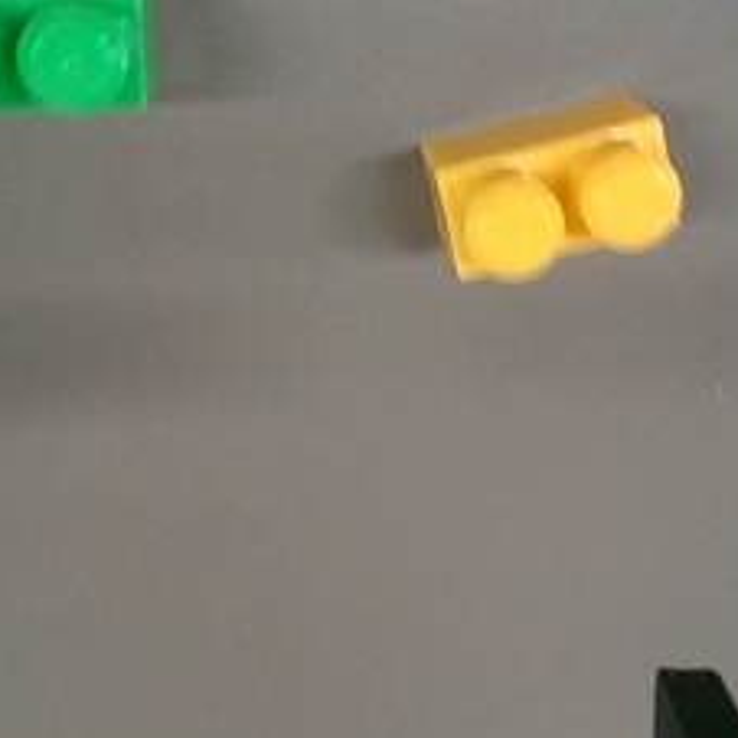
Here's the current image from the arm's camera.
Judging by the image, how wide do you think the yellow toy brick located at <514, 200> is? 0.038 metres
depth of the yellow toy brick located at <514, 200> 0.327 metres
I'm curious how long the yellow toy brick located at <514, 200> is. 0.063 metres
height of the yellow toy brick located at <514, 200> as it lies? 0.048 metres
